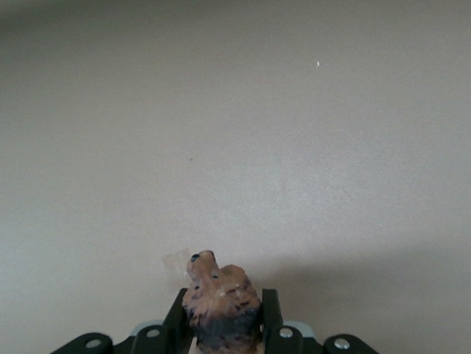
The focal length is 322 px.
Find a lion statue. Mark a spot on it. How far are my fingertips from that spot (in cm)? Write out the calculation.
Where the fingertips would meet: pixel (227, 308), depth ≈ 16.4 cm
Lion statue: pixel (221, 303), depth ≈ 12.0 cm
Ahead = object depth - fingertip depth = 12.0 - 16.4 = -4.4 cm
Right of the fingertips ≈ 0.1 cm
Down from the fingertips ≈ -1.9 cm
Total distance = √(ahead² + right² + down²) = √((-4.4)² + 0.1² + (-1.9)²) = 4.8 cm
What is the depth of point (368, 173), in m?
0.237
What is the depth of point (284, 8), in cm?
26.6
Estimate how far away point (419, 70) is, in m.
0.243
